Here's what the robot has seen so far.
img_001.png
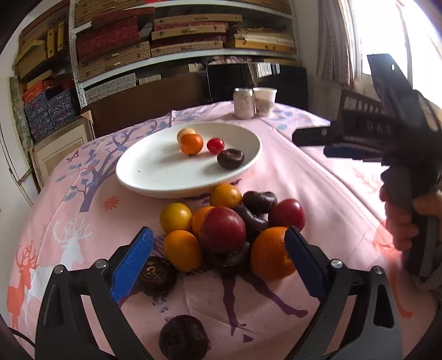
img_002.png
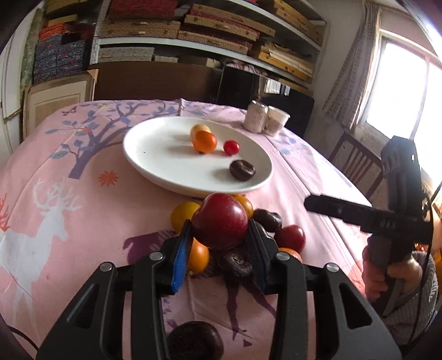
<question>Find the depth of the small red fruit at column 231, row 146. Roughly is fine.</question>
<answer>31 centimeters.</answer>
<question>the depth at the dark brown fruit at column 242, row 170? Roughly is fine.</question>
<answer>26 centimeters.</answer>
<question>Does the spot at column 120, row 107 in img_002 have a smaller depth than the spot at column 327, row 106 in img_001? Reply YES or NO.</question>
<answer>YES.</answer>
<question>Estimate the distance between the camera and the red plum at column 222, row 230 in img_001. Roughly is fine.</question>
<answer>12 centimeters.</answer>
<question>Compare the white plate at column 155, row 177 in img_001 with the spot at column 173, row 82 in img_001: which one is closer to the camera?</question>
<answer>The white plate at column 155, row 177 in img_001.</answer>
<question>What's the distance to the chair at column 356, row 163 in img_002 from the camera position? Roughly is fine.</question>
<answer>71 centimeters.</answer>
